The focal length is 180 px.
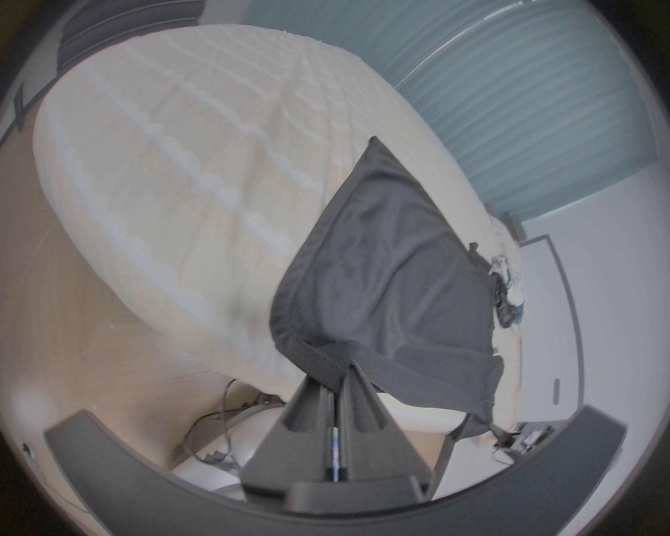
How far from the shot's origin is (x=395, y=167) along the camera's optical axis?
10.82 inches

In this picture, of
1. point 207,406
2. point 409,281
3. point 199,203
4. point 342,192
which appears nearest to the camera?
point 199,203

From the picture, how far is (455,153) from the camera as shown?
116.3 centimetres

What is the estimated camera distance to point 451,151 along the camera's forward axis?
1171 mm

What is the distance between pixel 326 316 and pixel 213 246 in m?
0.10

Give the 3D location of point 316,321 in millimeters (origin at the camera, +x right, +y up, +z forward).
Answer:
(-14, -42, 139)

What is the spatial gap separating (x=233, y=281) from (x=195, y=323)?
0.132 ft

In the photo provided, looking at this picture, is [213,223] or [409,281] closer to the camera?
[213,223]

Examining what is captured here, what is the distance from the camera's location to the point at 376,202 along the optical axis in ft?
0.73

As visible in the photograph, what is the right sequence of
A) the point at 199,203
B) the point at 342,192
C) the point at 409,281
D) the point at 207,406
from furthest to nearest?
the point at 207,406
the point at 409,281
the point at 342,192
the point at 199,203

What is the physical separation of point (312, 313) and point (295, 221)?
81mm

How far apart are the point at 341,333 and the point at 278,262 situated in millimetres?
77

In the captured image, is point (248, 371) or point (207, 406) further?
point (207, 406)

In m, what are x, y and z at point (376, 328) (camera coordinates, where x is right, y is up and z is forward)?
(0.040, -0.058, 0.167)

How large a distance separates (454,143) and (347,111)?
4.700 ft

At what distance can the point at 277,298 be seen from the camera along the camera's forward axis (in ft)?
0.42

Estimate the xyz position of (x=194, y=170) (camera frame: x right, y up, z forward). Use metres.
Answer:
(-0.113, 0.078, 0.111)

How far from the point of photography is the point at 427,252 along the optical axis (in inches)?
10.42

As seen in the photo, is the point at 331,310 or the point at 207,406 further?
the point at 207,406

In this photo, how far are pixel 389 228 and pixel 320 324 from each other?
5.71 inches

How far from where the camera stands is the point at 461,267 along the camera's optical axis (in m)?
0.34

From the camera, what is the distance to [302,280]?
0.14 m

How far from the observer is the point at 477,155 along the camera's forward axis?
109.4cm
